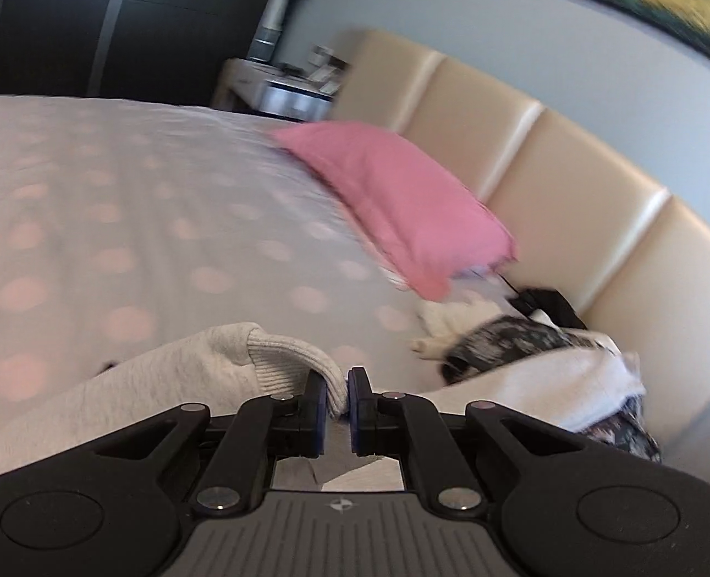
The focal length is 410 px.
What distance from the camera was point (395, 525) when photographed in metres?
0.06

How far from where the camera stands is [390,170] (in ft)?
3.55

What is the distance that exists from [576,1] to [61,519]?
1567mm

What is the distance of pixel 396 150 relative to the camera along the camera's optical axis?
3.734ft

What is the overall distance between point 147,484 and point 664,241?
3.810ft

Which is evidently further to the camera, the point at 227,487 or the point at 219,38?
the point at 219,38

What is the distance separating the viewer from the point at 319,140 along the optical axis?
1.18 m

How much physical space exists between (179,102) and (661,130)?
231.0cm

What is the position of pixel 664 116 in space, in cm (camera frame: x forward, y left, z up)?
(85.4, -89.4, 48.8)

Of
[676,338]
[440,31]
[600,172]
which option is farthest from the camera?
[440,31]

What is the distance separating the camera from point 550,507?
56 mm

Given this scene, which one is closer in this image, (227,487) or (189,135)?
(227,487)

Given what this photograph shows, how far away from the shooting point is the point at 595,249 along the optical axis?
1.00 m

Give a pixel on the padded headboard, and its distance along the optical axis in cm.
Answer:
[585,188], 99.8 cm

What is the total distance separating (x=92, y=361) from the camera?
1.434ft

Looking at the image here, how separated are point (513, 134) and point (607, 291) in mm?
549

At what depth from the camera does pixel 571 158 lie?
3.344 ft

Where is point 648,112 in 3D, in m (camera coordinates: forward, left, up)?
(0.889, -0.858, 0.505)
